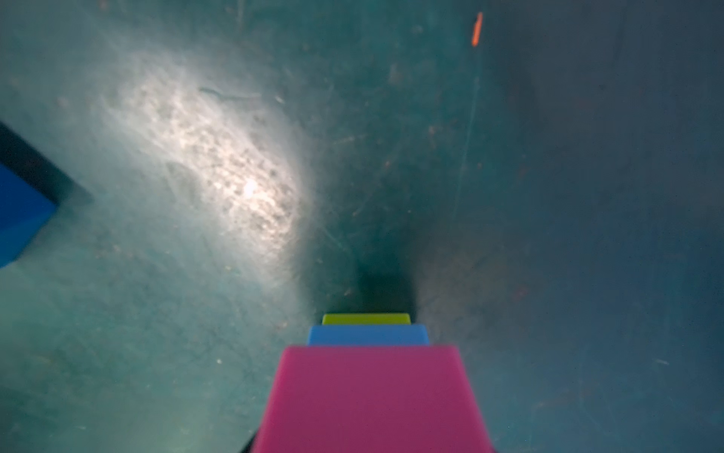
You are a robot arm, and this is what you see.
Question: How much do I need to move up or down, in my own frame, to center the gripper on the lime green brick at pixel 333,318?
Answer: Around 2.1 centimeters up, I think.

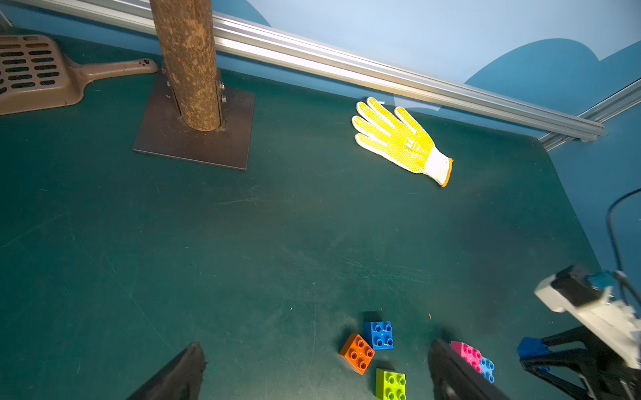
Question: How much do I need to move up or down, in my own frame, to center the gripper on the base plate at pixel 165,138?
Answer: Around 3.2 centimeters up, I think.

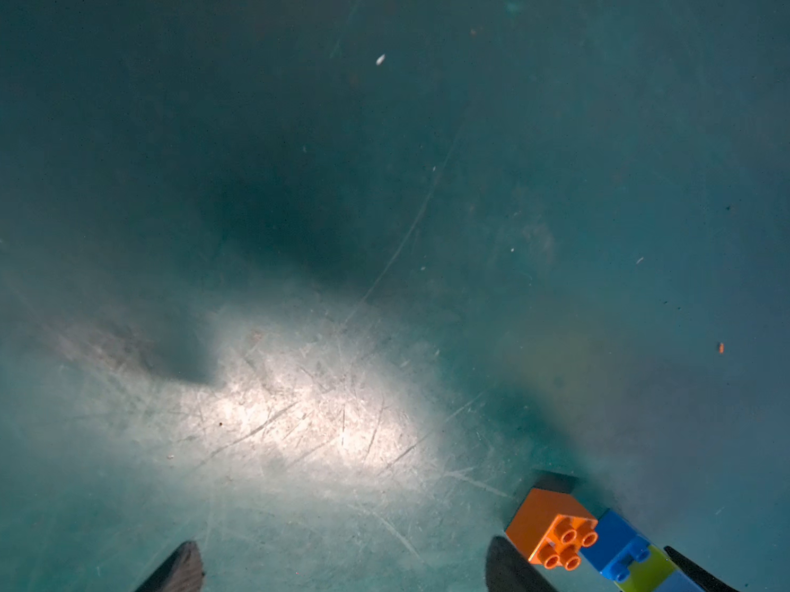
Question: How much do I need to move up or down, in my own frame, to center the gripper on the blue brick at pixel 623,547?
Answer: Around 10.1 centimeters down, I think.

